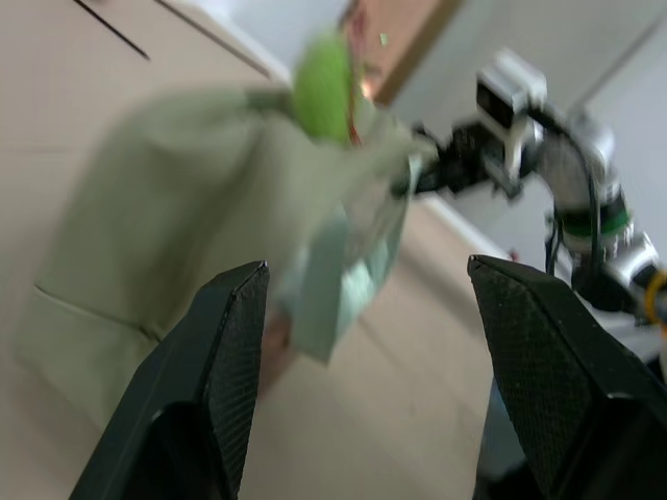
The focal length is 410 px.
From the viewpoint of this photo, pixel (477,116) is 0.35 metres away.
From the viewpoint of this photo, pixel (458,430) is 0.33 metres away.
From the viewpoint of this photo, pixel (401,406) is 0.31 metres away.
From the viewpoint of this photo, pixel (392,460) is 0.27 metres away.
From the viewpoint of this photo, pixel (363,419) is 0.28 metres away.
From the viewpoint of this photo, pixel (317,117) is 0.16 metres away.
